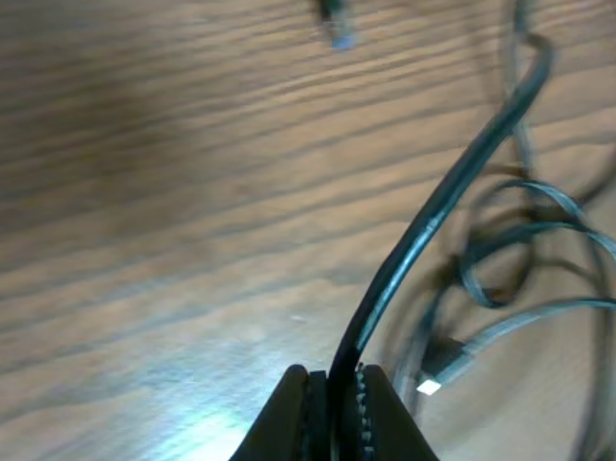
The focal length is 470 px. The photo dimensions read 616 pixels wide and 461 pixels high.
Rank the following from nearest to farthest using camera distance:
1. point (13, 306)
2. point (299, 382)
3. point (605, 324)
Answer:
point (299, 382) < point (13, 306) < point (605, 324)

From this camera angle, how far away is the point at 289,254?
198 mm

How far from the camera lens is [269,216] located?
0.20 m

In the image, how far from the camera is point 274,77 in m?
0.20

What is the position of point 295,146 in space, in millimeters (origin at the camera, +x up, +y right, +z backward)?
(36, -5, -202)

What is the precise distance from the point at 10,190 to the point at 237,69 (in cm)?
9.5

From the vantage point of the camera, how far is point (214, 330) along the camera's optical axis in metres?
0.18

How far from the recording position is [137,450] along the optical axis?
6.81 inches

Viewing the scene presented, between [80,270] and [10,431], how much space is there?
57 mm

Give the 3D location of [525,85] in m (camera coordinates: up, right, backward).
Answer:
(0.080, 0.120, -0.250)

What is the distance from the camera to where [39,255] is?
0.17m

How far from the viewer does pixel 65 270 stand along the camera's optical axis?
16.9 cm

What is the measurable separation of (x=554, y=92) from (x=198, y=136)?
0.661ft

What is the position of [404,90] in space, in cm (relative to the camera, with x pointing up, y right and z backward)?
(6.8, 4.7, -22.3)

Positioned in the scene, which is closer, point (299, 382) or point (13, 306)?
point (299, 382)

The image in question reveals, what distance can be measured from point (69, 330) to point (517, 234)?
209mm

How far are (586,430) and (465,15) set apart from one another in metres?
0.24

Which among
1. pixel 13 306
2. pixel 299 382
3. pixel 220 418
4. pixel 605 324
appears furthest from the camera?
pixel 605 324

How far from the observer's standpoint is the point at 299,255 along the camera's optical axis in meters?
0.20

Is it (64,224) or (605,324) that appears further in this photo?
(605,324)

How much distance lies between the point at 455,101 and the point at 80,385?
0.675ft

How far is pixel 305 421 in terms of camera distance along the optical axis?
0.07 meters

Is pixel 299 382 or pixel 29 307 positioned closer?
pixel 299 382
